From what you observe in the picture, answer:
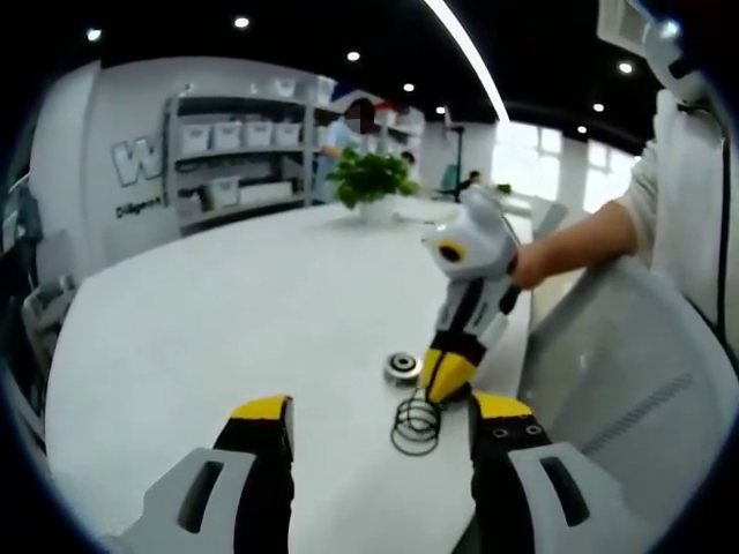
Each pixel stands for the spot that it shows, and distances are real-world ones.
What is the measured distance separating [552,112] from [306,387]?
517.1 cm

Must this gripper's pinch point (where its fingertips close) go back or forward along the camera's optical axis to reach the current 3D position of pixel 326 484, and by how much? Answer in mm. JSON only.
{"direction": "forward", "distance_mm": 28}

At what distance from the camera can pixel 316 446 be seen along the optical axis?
0.177 meters

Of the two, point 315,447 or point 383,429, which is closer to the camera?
point 315,447

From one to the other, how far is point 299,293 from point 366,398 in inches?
10.03

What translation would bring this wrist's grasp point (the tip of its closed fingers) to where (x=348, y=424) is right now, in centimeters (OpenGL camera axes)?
(-2.9, -7.4, -8.7)

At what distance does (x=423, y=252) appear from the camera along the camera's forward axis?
26.41 inches

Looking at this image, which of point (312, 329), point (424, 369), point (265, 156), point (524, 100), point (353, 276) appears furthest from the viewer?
point (524, 100)

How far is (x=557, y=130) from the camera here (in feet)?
9.635

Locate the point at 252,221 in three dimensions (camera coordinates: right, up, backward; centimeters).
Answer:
(-58.9, 29.7, -104.3)

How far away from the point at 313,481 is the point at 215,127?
2.311 m

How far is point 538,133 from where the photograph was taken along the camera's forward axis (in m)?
3.182

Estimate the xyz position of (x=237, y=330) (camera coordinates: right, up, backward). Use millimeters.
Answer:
(-204, -70, -316)

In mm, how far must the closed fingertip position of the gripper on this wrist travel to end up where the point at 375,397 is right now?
134

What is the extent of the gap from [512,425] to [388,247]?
2.103 ft

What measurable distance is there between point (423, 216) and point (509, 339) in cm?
94.3

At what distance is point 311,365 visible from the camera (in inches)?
10.68

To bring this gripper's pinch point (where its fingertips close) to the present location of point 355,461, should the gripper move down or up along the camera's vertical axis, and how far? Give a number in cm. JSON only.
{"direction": "down", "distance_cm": 9.2}

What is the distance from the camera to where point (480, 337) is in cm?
19.5

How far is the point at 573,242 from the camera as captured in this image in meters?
0.226

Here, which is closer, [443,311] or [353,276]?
[443,311]

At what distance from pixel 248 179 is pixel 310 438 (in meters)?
2.890

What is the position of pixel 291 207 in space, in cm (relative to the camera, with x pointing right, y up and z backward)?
(-102.3, 92.7, -277.6)

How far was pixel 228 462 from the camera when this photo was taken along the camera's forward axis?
5.0cm

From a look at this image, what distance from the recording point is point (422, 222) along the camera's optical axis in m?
1.055

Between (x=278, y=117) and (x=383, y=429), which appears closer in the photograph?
(x=383, y=429)

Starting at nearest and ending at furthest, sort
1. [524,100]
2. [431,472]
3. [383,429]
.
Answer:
1. [431,472]
2. [383,429]
3. [524,100]
